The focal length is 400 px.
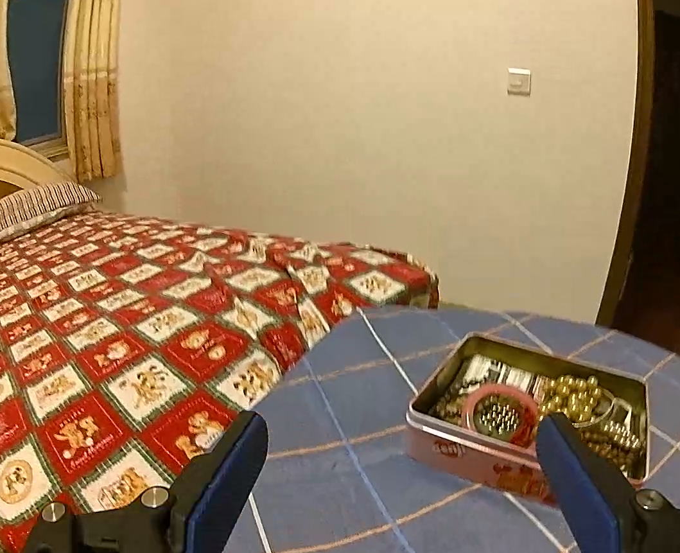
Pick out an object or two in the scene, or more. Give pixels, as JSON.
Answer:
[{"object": "bed", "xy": [43, 355]}, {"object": "curtains", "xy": [95, 34]}, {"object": "striped pillow", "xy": [34, 210]}]

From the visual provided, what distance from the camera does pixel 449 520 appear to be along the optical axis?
234 mm

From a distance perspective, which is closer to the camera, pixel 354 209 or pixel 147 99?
pixel 354 209

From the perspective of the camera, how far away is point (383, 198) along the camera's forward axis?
163.8cm

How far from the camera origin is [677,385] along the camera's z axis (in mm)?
319

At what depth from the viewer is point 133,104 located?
1.916 meters

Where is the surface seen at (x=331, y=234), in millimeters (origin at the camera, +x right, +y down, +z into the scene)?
(-43, -193, 1833)

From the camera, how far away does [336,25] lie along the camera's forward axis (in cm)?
147.8

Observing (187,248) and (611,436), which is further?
(187,248)

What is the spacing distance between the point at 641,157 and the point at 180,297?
1449mm

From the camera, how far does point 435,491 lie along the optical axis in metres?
0.260

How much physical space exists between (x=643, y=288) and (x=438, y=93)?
1.959 metres

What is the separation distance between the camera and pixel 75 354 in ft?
1.400

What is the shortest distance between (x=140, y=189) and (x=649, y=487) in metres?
2.515

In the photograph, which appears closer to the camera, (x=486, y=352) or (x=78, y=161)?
(x=486, y=352)

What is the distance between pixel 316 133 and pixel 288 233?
0.517m

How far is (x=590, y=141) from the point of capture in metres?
1.139

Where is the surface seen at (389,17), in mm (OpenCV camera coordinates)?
(157, -1061, 1357)
